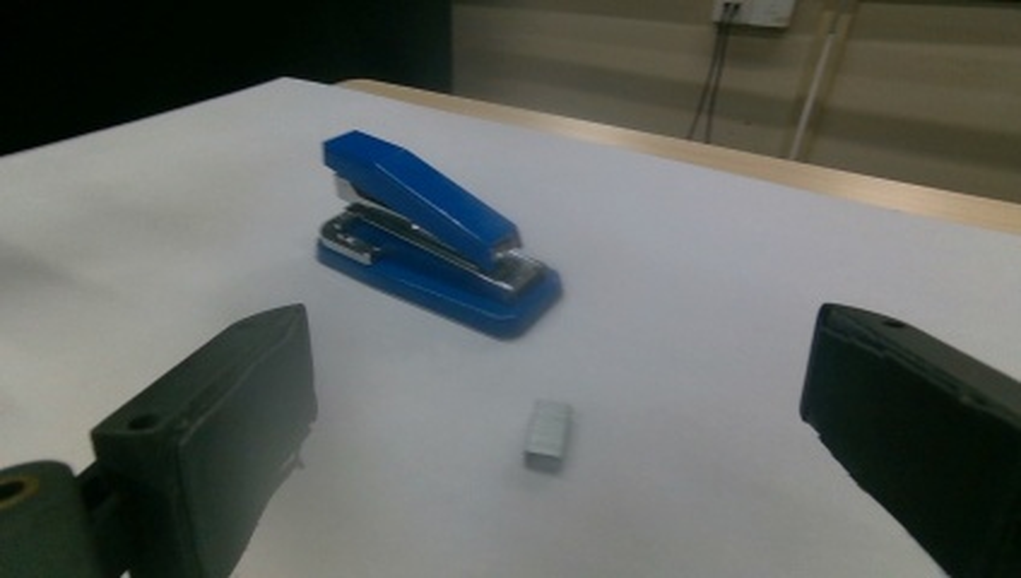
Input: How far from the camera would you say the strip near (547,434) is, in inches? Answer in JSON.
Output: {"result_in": 7.4}
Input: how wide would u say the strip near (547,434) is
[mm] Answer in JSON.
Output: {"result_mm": 15}
